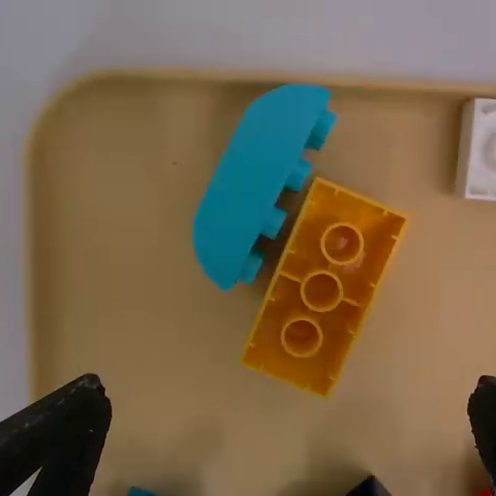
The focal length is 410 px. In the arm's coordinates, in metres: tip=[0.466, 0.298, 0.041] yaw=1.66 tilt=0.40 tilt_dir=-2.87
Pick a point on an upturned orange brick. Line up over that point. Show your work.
Upturned orange brick: at (323, 289)
Spot straight below the gripper: (295, 350)
Error right in the picture ≈ 0.009 m
Error up in the picture ≈ 0.019 m
Picture right, in the arm's axes = (cos(yaw), sin(yaw)) = (cos(1.66), sin(1.66)) = (-0.089, 0.996)
Picture up, in the arm's axes = (-sin(yaw), cos(yaw)) = (-0.996, -0.089)
Move = error right × picture right + error up × picture up = 0.009 × (-0.089, 0.996) + 0.019 × (-0.996, -0.089) = (-0.020, 0.007) m
Target = tip + move = (0.466, 0.298) + (-0.020, 0.007) = (0.446, 0.305) m
Distance to move = √((-0.020)² + 0.007²) = 0.021 m
Already lined up (within 0.02 m)? 0.021 ≥ 0.02, so no
